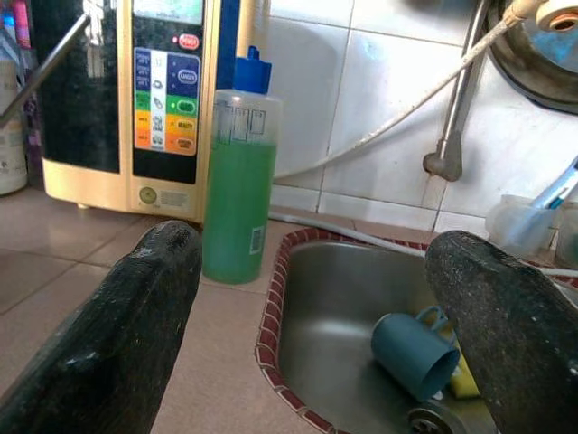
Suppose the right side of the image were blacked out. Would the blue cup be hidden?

yes

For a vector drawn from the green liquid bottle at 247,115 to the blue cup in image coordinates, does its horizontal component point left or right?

right

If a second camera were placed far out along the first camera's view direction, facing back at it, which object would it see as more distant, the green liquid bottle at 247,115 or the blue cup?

the green liquid bottle

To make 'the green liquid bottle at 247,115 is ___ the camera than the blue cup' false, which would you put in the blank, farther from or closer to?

farther from

